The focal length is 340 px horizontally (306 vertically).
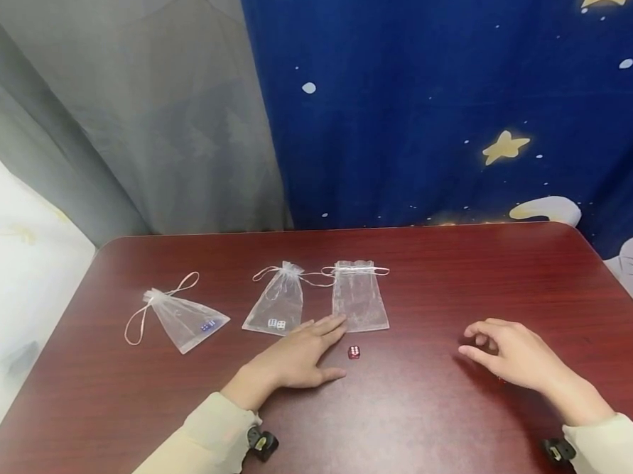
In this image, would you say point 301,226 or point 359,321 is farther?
point 301,226

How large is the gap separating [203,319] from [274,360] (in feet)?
0.575

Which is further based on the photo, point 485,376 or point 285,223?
point 285,223

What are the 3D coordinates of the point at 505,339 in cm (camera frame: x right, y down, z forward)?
(25.0, 15.1, 43.1)

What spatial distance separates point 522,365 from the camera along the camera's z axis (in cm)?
40.6

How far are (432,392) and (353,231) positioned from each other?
0.368 meters

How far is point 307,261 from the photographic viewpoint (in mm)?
653

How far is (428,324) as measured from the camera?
1.828ft

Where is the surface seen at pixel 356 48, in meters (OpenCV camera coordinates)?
(0.050, -0.264, 0.424)

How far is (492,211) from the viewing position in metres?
0.678

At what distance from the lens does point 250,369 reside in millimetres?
427

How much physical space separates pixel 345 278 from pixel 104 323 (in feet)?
1.350

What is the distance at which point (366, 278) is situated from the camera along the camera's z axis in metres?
0.602

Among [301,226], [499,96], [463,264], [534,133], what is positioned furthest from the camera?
[301,226]

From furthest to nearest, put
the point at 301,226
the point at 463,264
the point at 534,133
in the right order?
1. the point at 301,226
2. the point at 463,264
3. the point at 534,133

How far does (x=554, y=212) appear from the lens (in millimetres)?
676

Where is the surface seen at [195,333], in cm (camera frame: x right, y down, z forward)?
(-19.1, 17.1, 54.0)

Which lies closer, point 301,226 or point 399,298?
point 399,298

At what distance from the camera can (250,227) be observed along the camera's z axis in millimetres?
708

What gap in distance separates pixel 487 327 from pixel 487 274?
0.185 meters

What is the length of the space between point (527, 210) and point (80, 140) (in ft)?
2.855

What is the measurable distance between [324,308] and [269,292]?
0.121 meters

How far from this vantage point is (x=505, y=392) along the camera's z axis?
1.541 ft
